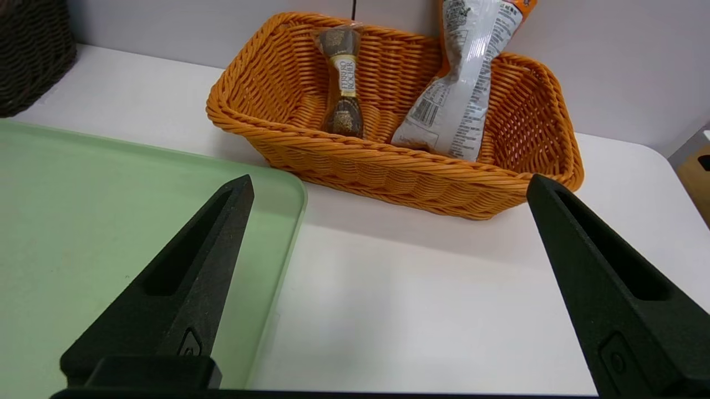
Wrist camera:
What's the range from the camera to the spot at pixel x=49, y=113? -> Roughly 37.6 centimeters.
What's the distance from my viewpoint to the spot at pixel x=615, y=285? -> Roughly 8.0 centimeters.
Tell me the distance from the viewpoint to the spot at pixel x=685, y=274. -> Roughly 33.4 centimeters.
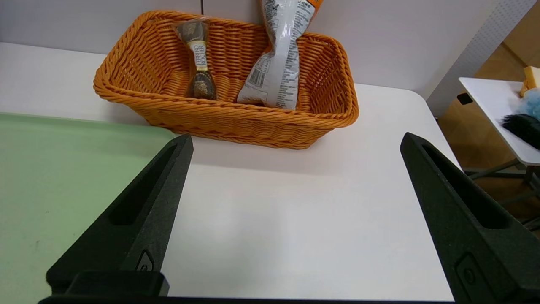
What's the range from the camera to the spot at pixel x=212, y=164? -> Roughly 35.2 centimeters.
What's the distance from my viewpoint to the spot at pixel x=388, y=199? -> Roughly 35.4 centimeters.
Tell me the distance from the viewpoint to the spot at pixel x=61, y=210. -> Roughly 28.4 centimeters.
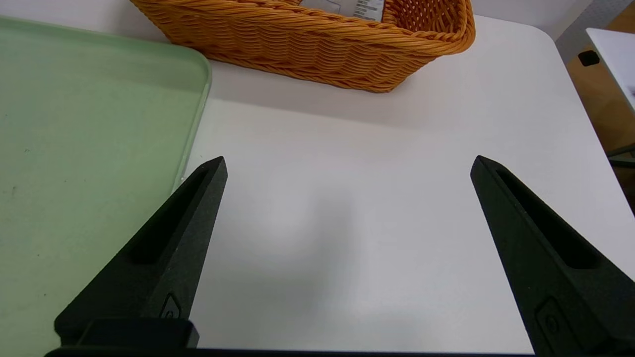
What's the range from the camera to the spot at pixel x=25, y=146? -> Roughly 23.7 centimeters.
What's the distance from my viewpoint to the spot at pixel x=110, y=214? -> Roughly 22.2 centimeters.
Tell me the distance from the viewpoint to the spot at pixel x=130, y=52. -> Roughly 29.8 centimeters.
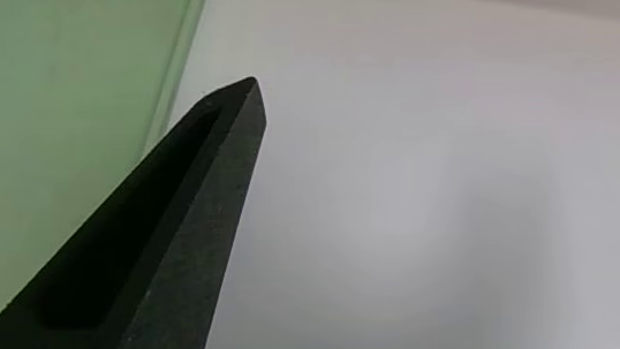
What's the range from the camera to the spot at pixel x=146, y=255? -> Roughly 9.1 centimeters.
What's the distance from my viewpoint to the spot at pixel x=375, y=71? -> Roughly 27.8 centimeters.
Tell me the distance from the viewpoint to the spot at pixel x=193, y=194. -> Roughly 10.1 centimeters.
